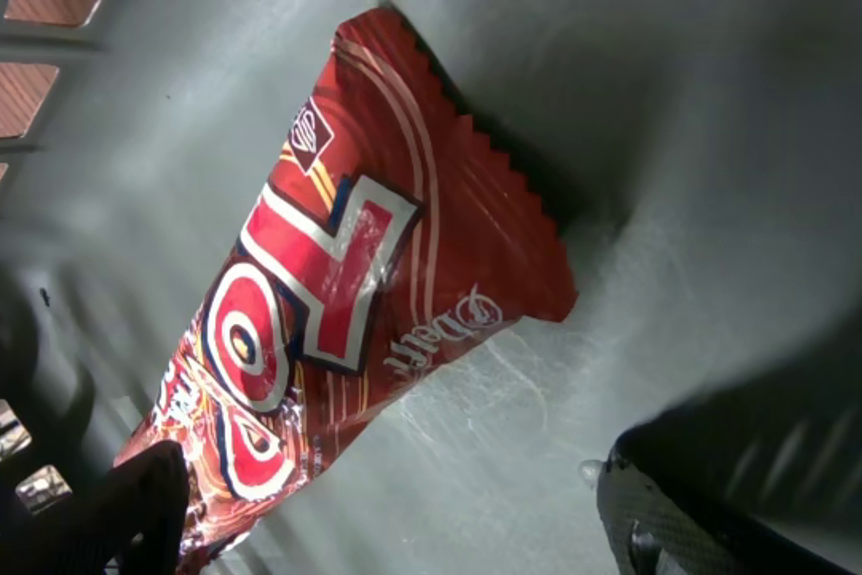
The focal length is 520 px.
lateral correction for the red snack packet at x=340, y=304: left 0.007 metres
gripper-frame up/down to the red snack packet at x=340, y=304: up 0.036 metres
